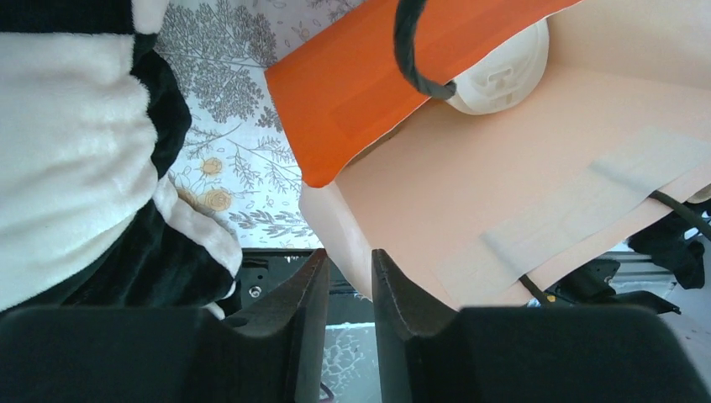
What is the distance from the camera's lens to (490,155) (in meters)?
0.266

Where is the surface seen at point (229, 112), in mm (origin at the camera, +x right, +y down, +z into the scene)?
(-124, -87, 353)

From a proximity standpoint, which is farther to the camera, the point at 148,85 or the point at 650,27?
the point at 148,85

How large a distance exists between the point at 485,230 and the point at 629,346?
0.637 ft

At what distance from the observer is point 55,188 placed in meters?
0.201

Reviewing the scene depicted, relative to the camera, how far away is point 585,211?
0.192 meters

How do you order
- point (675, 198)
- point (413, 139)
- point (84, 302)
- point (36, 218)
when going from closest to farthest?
point (675, 198) < point (36, 218) < point (84, 302) < point (413, 139)

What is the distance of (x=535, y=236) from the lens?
0.197 meters

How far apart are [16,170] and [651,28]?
1.147ft

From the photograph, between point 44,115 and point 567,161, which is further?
point 567,161

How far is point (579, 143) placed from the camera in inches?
9.01

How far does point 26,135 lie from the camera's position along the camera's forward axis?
183 mm

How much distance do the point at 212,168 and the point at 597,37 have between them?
347 mm

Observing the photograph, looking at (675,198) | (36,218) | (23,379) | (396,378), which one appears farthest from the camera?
(36,218)

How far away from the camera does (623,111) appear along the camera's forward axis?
0.225 meters

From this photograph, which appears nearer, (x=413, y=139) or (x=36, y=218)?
(x=36, y=218)

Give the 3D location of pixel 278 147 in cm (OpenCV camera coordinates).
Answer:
(-8.1, -5.7, 38.3)

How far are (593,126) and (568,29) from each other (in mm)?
81

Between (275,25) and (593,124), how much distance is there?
0.271m

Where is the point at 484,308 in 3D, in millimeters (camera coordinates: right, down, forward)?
(13, 11, 37)

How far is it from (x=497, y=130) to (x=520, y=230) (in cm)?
10.6

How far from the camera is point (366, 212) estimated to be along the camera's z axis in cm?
29.3

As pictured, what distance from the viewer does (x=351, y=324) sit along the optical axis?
53.2 cm
